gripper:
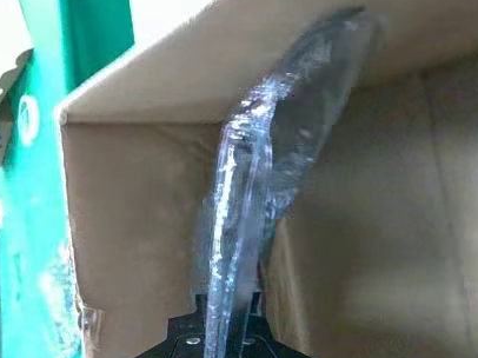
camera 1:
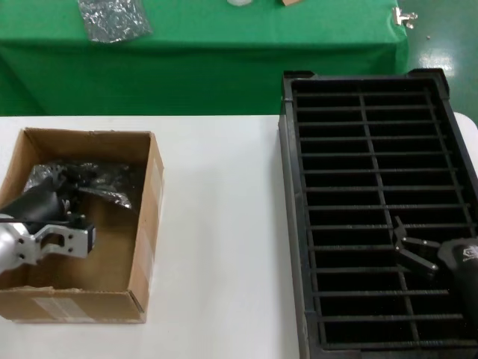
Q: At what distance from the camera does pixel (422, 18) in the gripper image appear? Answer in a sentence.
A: Pixel (422, 18) in the gripper image sits about 17 cm away.
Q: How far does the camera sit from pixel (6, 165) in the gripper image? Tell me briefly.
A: Roughly 105 cm from the viewpoint.
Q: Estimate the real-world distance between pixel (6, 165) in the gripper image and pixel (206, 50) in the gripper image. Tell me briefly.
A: approx 103 cm
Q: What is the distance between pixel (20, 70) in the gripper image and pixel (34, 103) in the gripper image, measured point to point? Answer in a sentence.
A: My estimate is 9 cm.
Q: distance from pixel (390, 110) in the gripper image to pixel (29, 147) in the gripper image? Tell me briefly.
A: Around 81 cm.
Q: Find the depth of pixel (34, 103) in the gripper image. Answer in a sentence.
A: Pixel (34, 103) in the gripper image sits about 84 cm away.
